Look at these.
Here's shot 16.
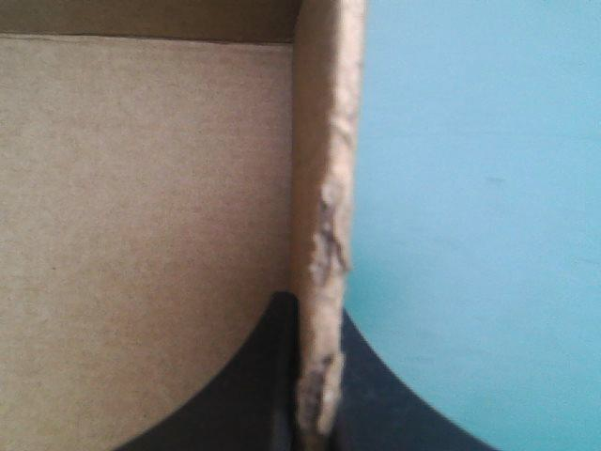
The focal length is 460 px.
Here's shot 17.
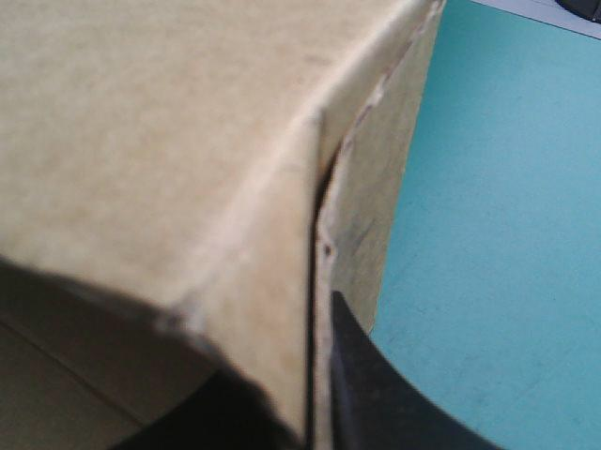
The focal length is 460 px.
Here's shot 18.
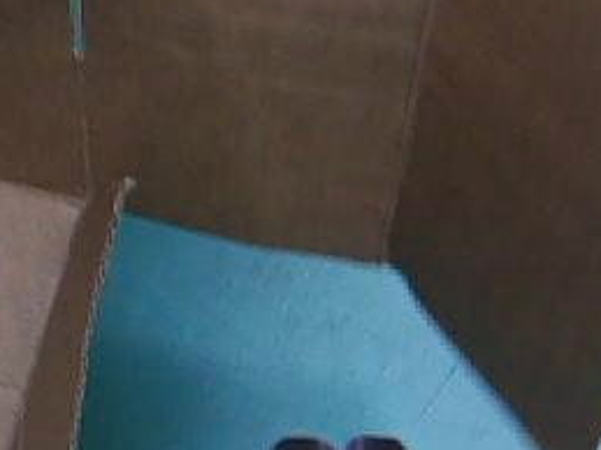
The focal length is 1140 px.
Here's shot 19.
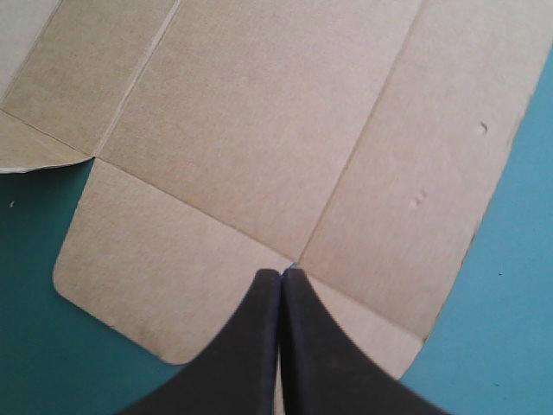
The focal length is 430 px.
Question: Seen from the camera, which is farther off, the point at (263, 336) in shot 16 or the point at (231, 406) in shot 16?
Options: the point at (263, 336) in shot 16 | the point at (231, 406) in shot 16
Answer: the point at (263, 336) in shot 16

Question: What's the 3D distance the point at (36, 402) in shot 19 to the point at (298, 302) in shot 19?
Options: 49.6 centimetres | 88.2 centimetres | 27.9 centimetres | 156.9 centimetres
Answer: 27.9 centimetres

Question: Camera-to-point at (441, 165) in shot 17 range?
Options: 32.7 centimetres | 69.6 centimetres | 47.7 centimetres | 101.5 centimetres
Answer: 32.7 centimetres

